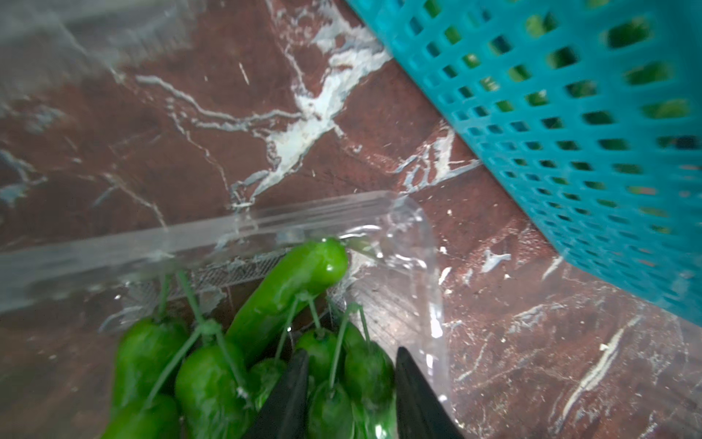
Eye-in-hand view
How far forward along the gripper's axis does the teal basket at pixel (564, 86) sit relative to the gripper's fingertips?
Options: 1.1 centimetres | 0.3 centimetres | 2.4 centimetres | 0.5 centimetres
2.4 centimetres
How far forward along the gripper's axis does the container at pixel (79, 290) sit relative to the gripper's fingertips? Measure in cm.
1.1 centimetres
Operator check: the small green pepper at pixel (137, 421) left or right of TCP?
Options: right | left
left
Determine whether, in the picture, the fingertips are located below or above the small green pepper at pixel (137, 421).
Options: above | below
above
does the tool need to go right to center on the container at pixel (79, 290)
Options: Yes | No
No
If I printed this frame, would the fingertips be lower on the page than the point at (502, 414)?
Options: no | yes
no
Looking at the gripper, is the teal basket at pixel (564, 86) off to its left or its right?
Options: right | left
right
